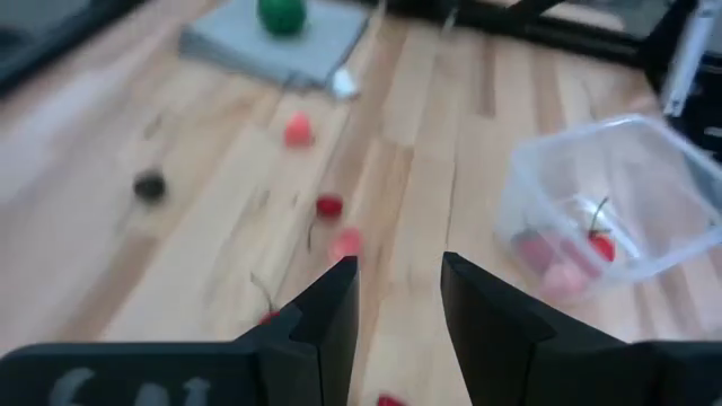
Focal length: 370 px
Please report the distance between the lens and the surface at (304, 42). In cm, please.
46.4 centimeters
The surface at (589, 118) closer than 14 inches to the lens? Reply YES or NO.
NO
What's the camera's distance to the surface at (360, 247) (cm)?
29.5 centimeters
